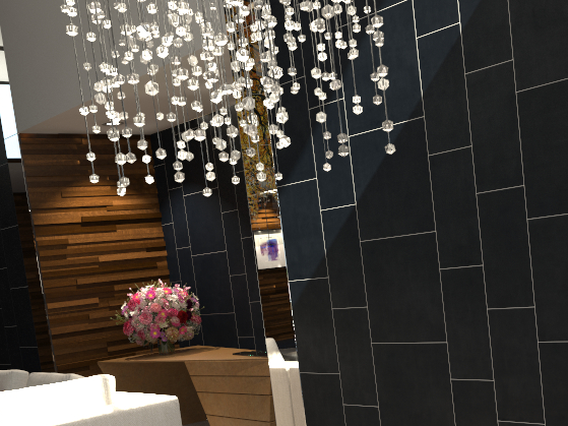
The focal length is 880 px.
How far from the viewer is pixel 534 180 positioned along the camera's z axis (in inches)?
153

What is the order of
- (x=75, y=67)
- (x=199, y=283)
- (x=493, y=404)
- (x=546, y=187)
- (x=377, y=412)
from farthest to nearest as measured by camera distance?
(x=199, y=283)
(x=75, y=67)
(x=377, y=412)
(x=493, y=404)
(x=546, y=187)

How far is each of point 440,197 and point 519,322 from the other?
749 mm

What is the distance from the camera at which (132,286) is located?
28.1 feet

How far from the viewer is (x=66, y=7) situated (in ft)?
11.9

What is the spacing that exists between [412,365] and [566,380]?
3.13ft

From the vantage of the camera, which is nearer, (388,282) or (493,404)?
(493,404)

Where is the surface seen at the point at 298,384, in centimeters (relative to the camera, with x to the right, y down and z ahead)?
(8, 104, 528)

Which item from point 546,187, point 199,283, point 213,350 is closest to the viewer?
point 546,187

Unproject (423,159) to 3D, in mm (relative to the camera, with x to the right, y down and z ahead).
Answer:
(691, -262, 4412)

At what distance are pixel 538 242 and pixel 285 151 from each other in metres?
1.83

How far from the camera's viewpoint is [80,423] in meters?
4.95

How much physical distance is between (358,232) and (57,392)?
78.3 inches

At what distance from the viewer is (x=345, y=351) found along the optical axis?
4.92 m

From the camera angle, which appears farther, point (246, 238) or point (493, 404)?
point (246, 238)

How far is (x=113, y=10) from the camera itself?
6657 mm

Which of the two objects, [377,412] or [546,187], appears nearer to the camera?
[546,187]

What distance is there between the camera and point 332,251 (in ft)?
16.3

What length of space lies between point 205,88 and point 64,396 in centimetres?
285

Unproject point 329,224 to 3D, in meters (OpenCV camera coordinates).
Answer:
(0.26, 0.07, 4.98)

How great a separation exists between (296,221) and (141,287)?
377 centimetres

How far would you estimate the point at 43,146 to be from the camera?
27.0 feet

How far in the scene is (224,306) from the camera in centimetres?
812
